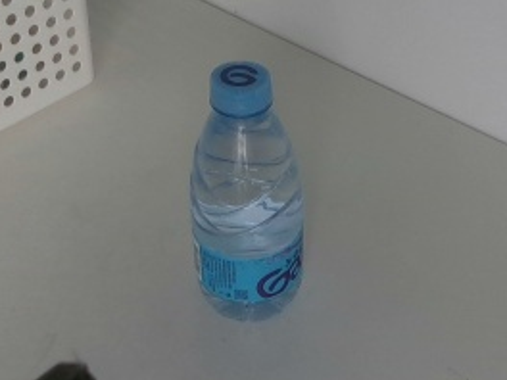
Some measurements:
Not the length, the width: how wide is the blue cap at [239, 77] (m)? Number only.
0.030

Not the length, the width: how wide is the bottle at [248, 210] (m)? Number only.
0.061

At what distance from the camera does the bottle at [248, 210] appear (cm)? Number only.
47.1

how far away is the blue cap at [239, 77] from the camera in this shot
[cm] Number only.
45.1

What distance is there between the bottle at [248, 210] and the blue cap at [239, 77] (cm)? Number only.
7.2

